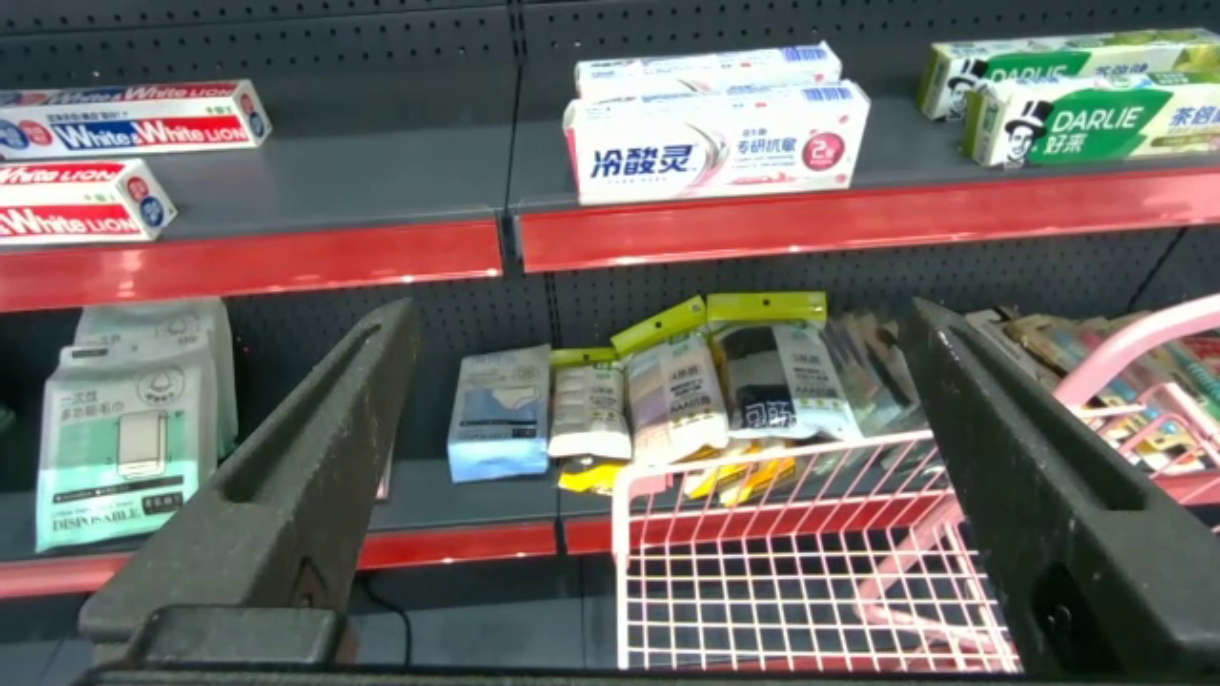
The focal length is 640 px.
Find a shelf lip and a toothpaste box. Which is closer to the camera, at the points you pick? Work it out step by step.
Shelf lip: at (1119, 201), depth ≈ 45.4 cm
Toothpaste box: at (176, 117), depth ≈ 50.0 cm
Comparison: 45.4 < 50.0
Answer: shelf lip
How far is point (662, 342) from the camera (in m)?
0.851
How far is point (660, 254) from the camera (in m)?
0.437
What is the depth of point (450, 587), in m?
1.077
